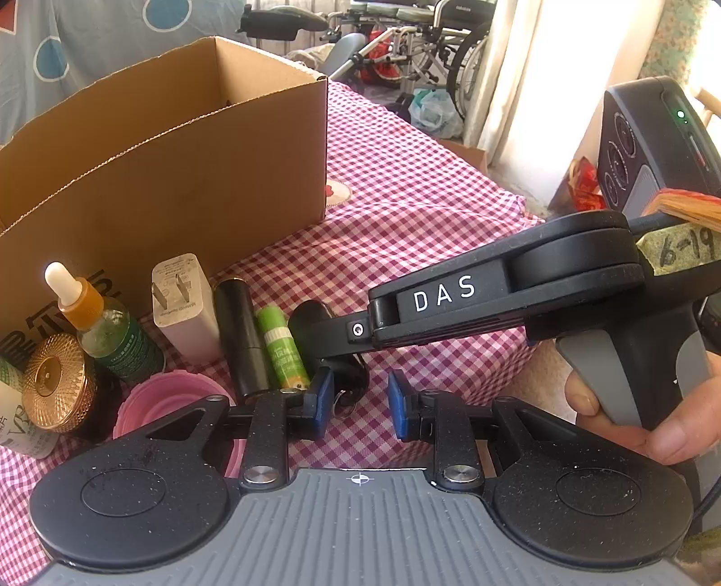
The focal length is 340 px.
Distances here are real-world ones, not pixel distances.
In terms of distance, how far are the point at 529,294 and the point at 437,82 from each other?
4.157 feet

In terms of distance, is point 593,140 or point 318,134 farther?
point 593,140

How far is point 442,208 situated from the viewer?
24.6 centimetres

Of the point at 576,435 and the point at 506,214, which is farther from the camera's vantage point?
the point at 506,214

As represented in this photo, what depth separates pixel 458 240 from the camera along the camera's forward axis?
0.780 feet

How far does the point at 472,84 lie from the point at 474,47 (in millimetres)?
155

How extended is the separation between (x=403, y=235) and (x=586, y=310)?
0.164 m

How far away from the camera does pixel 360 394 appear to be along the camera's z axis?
164 millimetres

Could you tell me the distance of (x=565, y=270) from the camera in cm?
6.7

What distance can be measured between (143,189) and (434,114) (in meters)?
1.191

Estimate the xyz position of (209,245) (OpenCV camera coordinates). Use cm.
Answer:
(-8.9, -3.1, 18.3)

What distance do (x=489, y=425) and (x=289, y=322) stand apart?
122 mm

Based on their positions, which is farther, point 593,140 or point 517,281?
point 593,140

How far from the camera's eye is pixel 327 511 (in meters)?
0.052

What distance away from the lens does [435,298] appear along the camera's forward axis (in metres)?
0.090

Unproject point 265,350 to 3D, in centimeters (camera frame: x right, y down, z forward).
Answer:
(-4.9, 2.7, 16.5)

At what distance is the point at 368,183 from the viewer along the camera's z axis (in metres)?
0.267

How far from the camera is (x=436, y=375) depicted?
0.178m

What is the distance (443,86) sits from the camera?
3.427 feet

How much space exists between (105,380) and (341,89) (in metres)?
0.403

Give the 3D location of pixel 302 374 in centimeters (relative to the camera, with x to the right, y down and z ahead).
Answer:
(-2.9, 3.7, 15.8)

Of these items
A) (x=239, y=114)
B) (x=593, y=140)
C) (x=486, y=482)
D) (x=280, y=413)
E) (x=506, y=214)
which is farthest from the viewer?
(x=593, y=140)

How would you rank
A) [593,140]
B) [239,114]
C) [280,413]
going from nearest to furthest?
[280,413] < [239,114] < [593,140]
